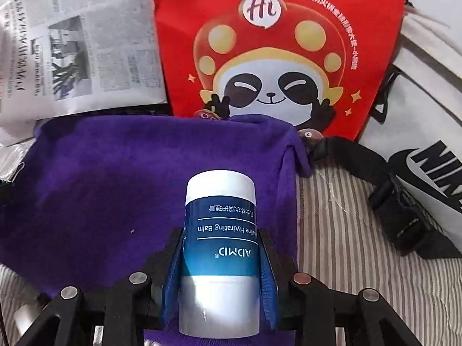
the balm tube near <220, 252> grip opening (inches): 1.3
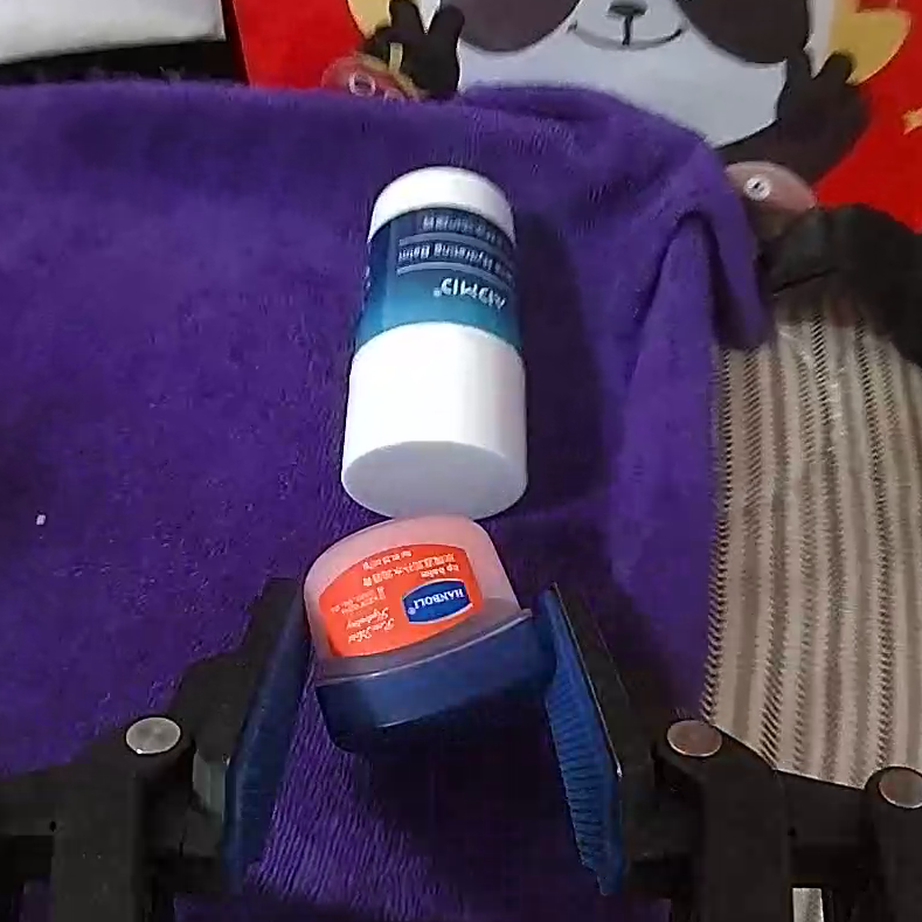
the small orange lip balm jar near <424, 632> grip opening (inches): 1.3
